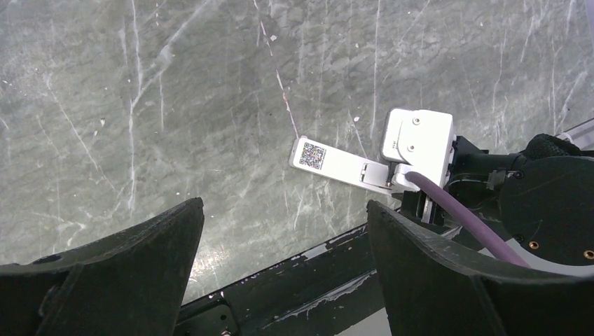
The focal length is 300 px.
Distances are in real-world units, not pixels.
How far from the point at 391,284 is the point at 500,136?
18.63 inches

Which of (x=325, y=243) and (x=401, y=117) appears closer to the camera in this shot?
(x=401, y=117)

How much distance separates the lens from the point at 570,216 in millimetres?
152

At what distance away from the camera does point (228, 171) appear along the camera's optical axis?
1.118 feet

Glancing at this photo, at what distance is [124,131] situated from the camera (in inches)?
12.06

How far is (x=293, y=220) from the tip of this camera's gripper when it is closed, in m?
0.222

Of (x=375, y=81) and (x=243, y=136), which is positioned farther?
(x=375, y=81)

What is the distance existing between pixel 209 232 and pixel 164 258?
237mm

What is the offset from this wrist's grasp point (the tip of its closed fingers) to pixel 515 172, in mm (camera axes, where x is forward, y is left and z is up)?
(20, -130, 16)

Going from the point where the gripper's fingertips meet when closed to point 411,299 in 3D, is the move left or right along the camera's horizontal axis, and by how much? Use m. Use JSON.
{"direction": "right", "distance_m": 0.041}

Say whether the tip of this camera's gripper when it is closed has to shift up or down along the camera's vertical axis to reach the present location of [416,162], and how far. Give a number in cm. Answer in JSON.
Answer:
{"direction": "up", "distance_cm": 2.2}

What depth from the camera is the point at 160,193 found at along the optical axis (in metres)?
0.319

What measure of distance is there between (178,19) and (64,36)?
0.108m

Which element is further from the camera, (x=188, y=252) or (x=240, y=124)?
(x=240, y=124)

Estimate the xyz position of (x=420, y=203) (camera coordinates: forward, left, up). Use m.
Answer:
(0.255, -0.105, -0.028)

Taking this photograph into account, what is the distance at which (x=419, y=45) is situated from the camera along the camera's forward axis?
1.380 feet

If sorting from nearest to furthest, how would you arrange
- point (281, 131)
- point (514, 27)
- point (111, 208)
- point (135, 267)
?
point (135, 267) < point (111, 208) < point (281, 131) < point (514, 27)

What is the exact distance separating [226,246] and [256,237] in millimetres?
35

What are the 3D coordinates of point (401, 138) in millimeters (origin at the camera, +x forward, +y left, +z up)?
(218, -76, 23)

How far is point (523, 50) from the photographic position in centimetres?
48.8

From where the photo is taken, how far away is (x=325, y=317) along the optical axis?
0.377m

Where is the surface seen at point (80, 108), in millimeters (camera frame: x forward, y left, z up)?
(294, 212, 61)

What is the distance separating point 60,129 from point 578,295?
1.209 feet

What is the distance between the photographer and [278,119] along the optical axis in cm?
35.8

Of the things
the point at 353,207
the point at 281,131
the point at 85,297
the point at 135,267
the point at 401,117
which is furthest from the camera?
the point at 353,207

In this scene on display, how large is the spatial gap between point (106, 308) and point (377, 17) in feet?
1.412

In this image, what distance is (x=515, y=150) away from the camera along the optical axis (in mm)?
485
